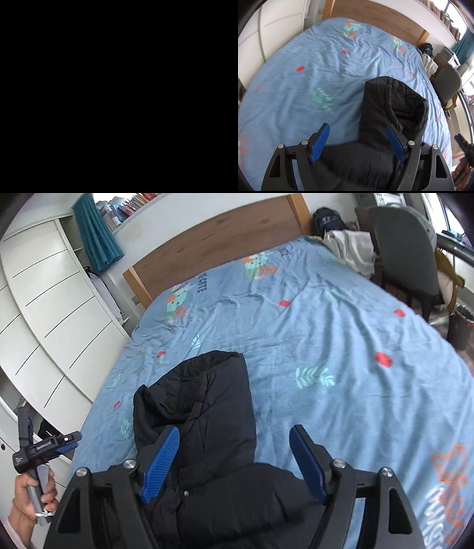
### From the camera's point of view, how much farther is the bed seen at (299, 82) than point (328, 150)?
4.9 inches

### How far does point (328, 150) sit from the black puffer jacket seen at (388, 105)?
7.7 inches

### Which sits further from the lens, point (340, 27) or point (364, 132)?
Point (340, 27)

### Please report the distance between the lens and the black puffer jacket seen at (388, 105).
9.7 inches

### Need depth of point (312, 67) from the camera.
14.3 inches

